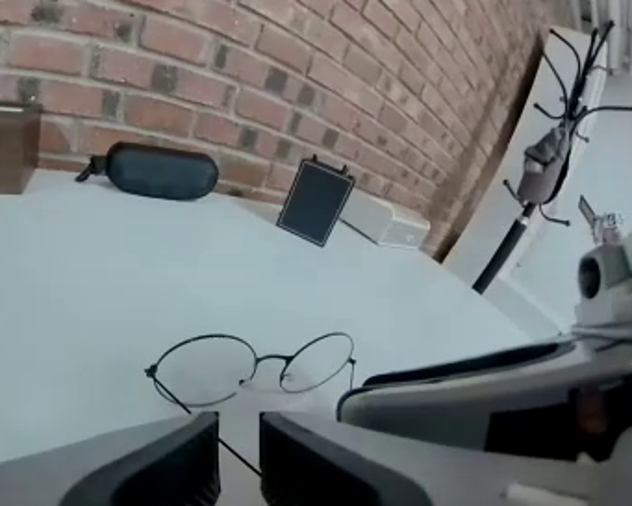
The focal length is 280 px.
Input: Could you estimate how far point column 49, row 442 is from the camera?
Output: It's roughly 7.4 cm from the lens.
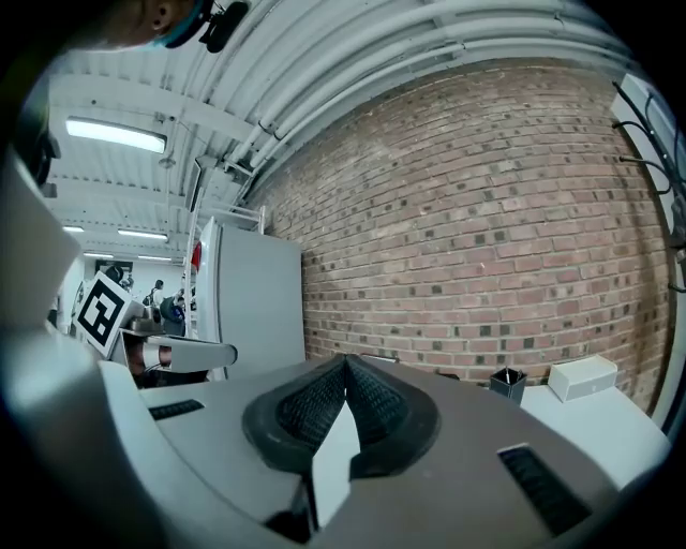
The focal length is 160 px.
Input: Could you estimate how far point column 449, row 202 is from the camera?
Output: It's roughly 58.9 cm from the lens.
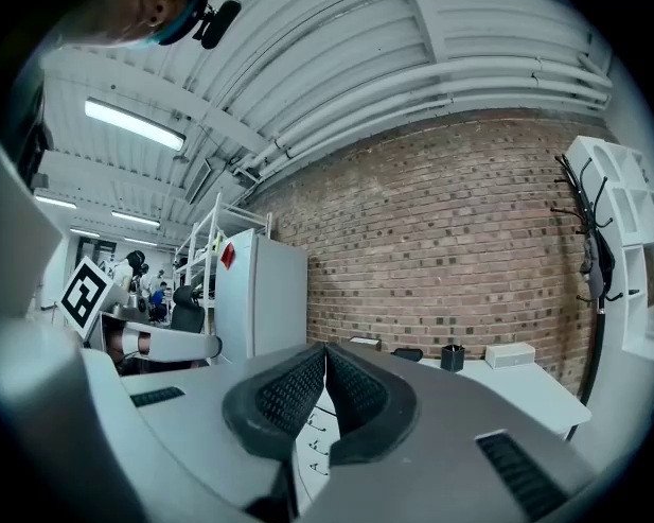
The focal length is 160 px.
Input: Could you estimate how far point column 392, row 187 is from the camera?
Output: It's roughly 108.3 cm from the lens.
